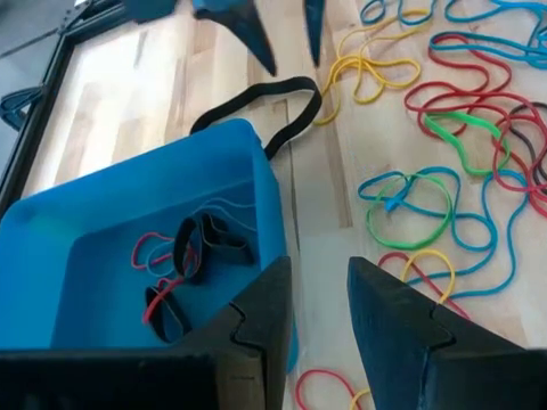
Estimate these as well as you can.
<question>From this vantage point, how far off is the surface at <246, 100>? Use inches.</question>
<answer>Around 15.3 inches.</answer>
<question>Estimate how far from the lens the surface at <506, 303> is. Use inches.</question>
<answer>Looks like 8.4 inches.</answer>
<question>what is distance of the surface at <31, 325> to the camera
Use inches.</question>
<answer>13.0 inches, roughly.</answer>
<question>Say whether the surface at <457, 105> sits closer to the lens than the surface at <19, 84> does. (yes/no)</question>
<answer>Yes</answer>
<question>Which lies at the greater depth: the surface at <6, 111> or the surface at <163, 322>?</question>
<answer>The surface at <6, 111>, by depth.</answer>
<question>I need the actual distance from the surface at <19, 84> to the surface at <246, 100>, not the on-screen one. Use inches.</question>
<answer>They're about 123.3 inches apart.</answer>
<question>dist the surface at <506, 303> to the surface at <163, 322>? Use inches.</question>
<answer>Best guess: 9.4 inches.</answer>
